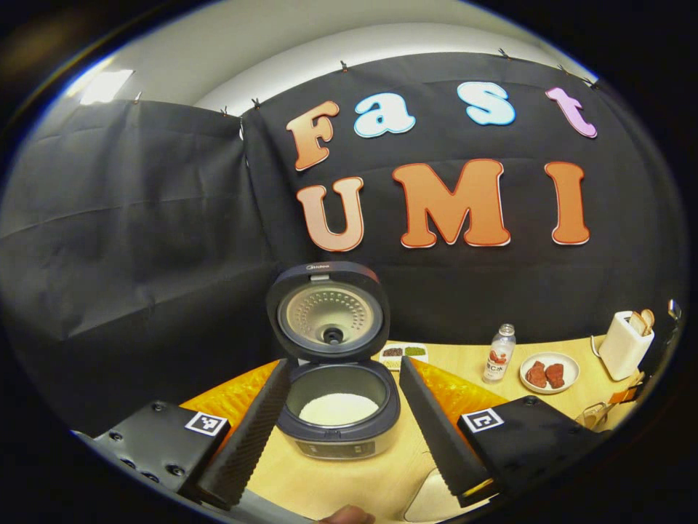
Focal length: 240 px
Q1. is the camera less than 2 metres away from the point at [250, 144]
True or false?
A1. true

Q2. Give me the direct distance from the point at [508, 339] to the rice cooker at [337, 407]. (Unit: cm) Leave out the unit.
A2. 43.5

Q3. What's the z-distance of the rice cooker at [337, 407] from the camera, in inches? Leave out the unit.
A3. 16.7

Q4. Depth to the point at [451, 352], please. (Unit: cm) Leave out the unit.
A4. 65.5

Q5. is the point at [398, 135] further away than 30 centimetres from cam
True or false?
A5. true

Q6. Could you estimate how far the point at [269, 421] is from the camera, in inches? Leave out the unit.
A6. 3.7

